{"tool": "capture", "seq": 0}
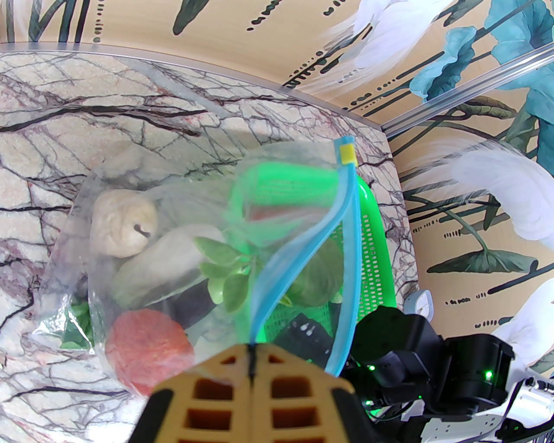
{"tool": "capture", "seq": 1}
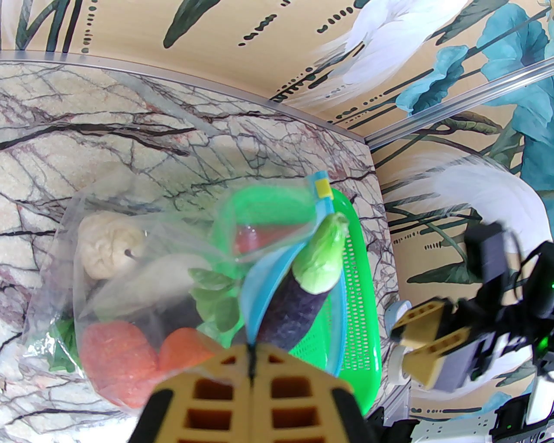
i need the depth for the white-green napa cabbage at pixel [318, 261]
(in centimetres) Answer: The depth is 11.6 centimetres.
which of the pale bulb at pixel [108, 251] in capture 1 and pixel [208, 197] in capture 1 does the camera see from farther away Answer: Pixel [208, 197] in capture 1, by depth.
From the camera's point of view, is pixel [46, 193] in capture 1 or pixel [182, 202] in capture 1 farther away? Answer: Pixel [182, 202] in capture 1 is deeper.
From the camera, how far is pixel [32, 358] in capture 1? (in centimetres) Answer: 19.5 centimetres or so.
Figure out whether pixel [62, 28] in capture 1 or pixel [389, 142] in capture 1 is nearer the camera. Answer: It's pixel [62, 28] in capture 1.
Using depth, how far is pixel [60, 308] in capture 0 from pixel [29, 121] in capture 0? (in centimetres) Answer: I'd say 22.0 centimetres.
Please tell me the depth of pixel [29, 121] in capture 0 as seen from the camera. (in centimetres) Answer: It's about 25.1 centimetres away.
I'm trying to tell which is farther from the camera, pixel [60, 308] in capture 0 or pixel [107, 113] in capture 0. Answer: Pixel [107, 113] in capture 0 is deeper.
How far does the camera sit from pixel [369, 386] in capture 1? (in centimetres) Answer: That's 38.0 centimetres.
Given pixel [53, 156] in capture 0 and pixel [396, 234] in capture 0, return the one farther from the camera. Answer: My answer is pixel [396, 234] in capture 0.
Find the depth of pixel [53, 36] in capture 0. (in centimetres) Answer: The depth is 28.3 centimetres.
